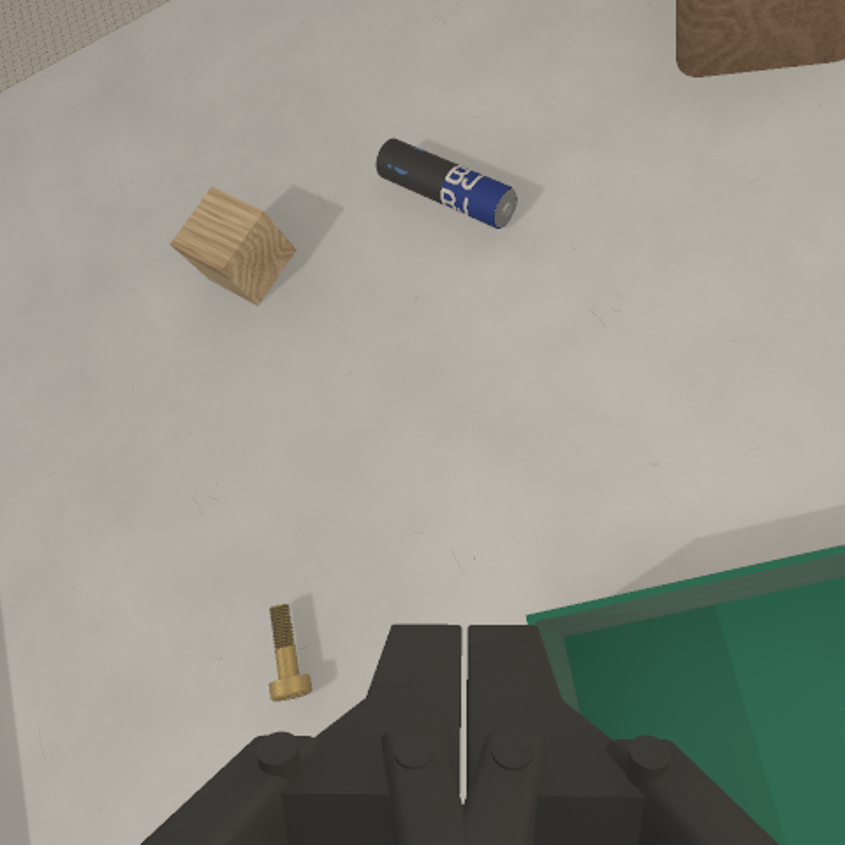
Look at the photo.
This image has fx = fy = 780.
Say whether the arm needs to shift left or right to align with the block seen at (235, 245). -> left
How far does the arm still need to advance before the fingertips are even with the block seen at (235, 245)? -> about 0.246 metres
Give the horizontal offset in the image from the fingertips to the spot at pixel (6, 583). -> left: 0.203 metres
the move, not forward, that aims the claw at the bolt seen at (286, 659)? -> left: 0.067 metres and down: 0.130 metres
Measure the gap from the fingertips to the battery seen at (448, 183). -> about 0.261 metres
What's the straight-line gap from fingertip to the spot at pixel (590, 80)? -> about 0.313 metres
